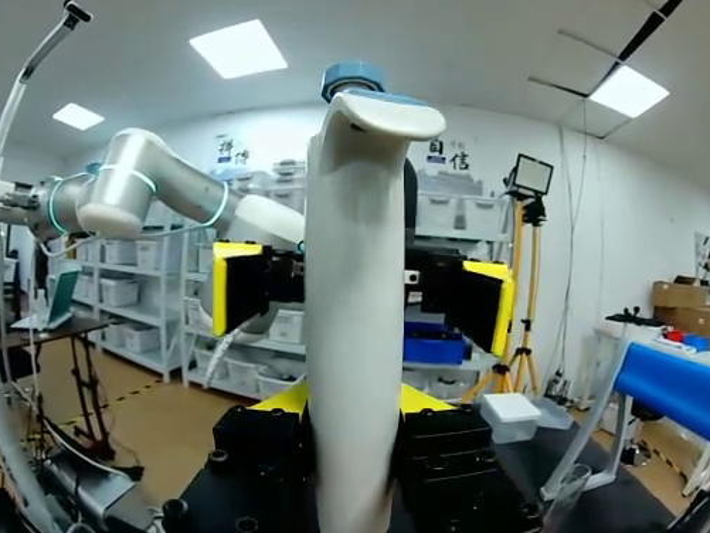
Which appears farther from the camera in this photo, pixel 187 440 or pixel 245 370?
pixel 245 370

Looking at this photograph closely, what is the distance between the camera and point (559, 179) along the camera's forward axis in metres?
2.196

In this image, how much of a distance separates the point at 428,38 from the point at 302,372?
8.194 feet

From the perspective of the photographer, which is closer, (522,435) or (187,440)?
(522,435)

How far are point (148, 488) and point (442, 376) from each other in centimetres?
205.5

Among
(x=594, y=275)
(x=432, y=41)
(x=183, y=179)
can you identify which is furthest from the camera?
(x=594, y=275)

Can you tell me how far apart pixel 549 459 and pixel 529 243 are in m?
2.185

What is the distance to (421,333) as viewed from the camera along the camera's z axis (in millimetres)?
2141

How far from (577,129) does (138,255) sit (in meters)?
4.339

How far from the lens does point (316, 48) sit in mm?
1736

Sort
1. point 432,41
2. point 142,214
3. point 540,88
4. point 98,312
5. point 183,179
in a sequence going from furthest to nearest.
point 98,312 → point 540,88 → point 432,41 → point 183,179 → point 142,214

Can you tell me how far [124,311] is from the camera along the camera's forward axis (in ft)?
7.173

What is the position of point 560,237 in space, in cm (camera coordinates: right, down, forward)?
(181.7, -27.0, 218.9)

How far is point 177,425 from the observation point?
4.830 feet

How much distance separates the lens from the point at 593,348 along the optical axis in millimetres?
2114

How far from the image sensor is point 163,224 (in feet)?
7.206

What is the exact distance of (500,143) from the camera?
2.280 metres

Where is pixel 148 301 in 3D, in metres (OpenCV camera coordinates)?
(-2.243, 0.361, 2.666)

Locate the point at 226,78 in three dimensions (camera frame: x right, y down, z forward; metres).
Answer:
(-1.113, -1.636, 2.045)

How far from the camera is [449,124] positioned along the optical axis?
2344 millimetres

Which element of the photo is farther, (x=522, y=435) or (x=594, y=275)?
(x=594, y=275)

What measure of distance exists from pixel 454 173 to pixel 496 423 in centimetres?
219.1

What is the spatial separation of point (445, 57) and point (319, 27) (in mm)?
906
